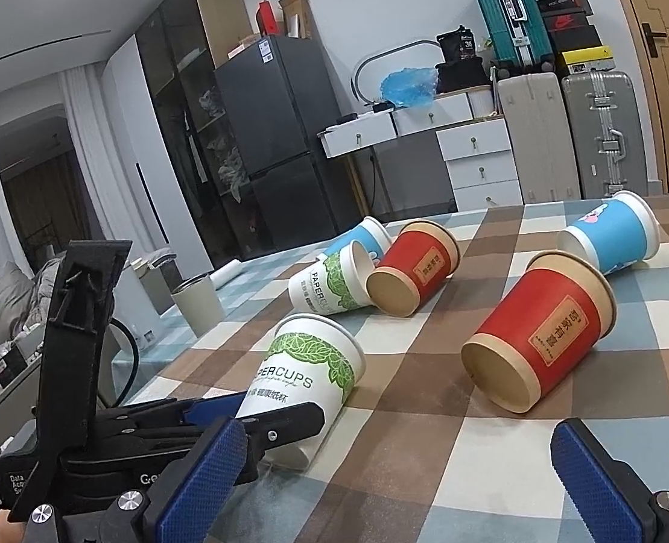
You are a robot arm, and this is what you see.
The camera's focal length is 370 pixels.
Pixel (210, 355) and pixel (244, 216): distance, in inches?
Around 93.2 in.
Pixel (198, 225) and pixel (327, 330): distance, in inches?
Around 118.0 in.
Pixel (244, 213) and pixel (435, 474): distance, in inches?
Around 105.1 in.
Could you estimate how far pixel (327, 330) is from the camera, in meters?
Somewhere near 0.234 m.
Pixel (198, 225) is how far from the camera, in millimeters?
It's about 2967 mm away.
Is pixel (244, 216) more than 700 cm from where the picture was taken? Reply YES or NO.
NO
